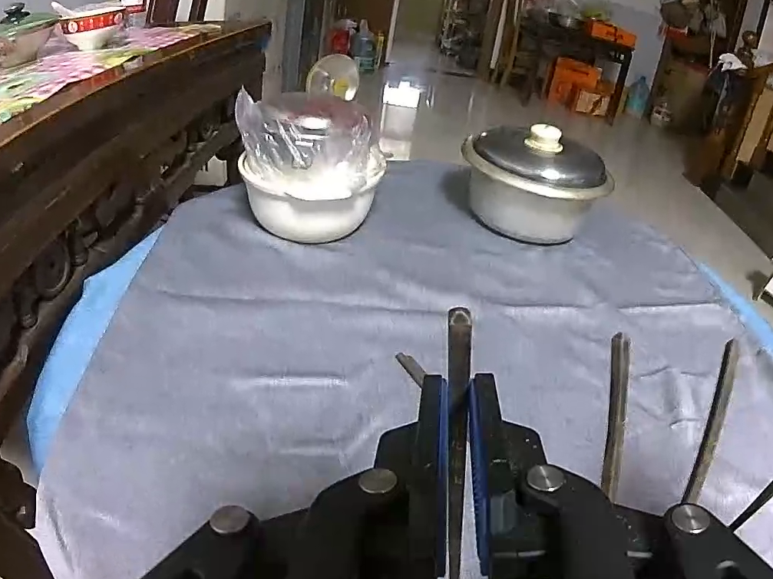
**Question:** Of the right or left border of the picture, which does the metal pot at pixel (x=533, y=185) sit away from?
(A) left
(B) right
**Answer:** (A) left

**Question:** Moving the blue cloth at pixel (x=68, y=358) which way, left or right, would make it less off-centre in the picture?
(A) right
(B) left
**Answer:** (A) right

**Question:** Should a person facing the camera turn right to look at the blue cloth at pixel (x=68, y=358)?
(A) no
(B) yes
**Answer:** (B) yes

